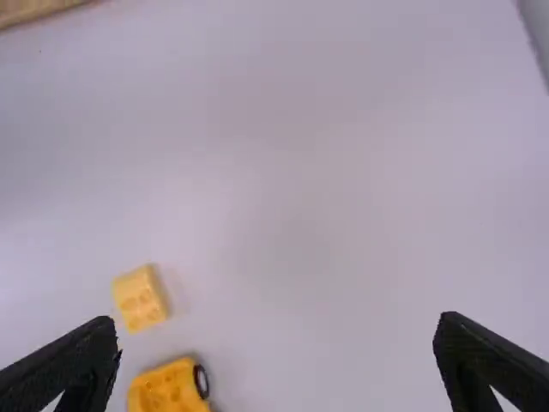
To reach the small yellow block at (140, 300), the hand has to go left.
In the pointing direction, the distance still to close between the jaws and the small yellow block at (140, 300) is 13.8 centimetres.
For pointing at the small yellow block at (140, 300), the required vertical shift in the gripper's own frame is down.
